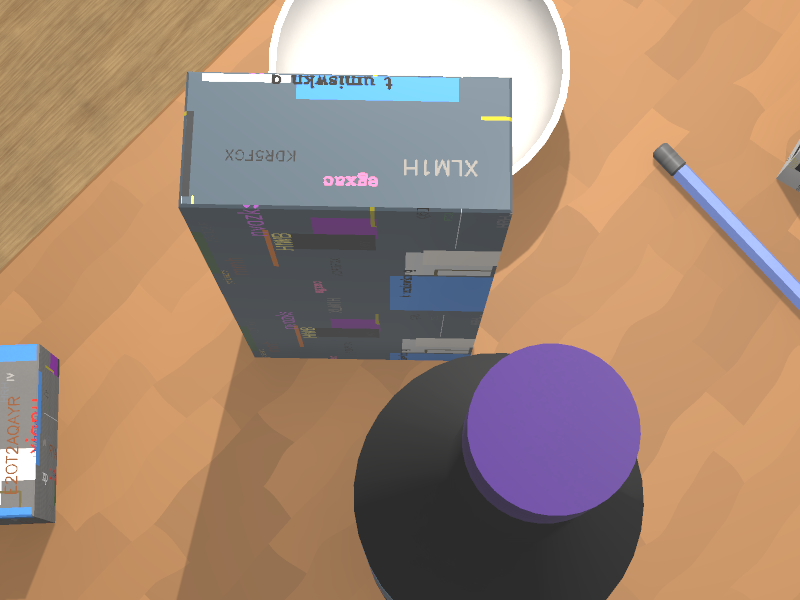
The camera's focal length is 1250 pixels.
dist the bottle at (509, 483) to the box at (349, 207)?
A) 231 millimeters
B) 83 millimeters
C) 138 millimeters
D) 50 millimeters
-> C
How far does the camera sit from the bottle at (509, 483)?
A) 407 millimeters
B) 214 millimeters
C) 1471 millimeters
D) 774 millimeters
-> B
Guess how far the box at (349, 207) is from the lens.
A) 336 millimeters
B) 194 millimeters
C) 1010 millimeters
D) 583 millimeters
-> A
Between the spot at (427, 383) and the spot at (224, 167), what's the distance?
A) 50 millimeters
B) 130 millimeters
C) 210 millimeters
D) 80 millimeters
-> D
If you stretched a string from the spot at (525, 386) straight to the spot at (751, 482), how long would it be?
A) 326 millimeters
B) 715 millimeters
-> A
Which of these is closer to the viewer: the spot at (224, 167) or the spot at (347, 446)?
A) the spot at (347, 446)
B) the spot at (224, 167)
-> B
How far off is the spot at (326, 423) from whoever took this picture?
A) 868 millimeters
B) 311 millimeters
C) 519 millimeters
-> C
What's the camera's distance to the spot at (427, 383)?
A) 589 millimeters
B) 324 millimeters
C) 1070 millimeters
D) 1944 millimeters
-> B
